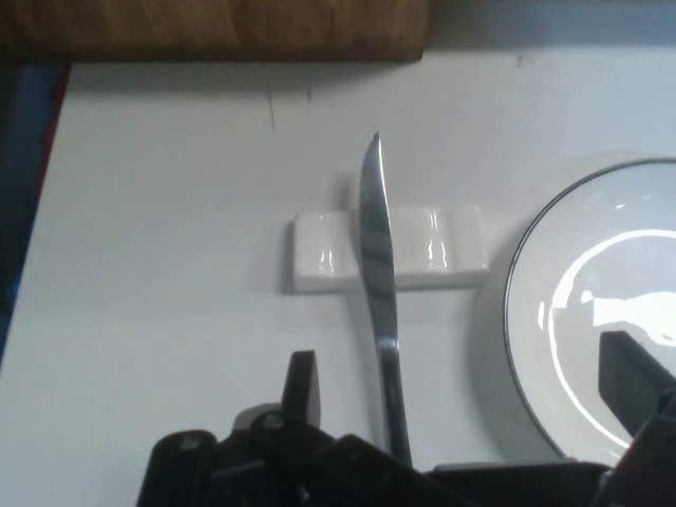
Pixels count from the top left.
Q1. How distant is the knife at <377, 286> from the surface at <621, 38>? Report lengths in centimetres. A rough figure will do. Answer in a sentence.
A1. distance from the surface at <621, 38> to the knife at <377, 286> is roughly 23 cm

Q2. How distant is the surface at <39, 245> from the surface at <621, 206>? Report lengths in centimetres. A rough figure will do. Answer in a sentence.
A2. distance from the surface at <621, 206> to the surface at <39, 245> is roughly 32 cm

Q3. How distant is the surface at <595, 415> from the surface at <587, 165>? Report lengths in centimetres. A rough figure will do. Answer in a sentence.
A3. distance from the surface at <587, 165> to the surface at <595, 415> is roughly 14 cm

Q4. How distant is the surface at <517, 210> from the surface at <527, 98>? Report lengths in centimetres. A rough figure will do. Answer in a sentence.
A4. distance from the surface at <527, 98> to the surface at <517, 210> is roughly 7 cm

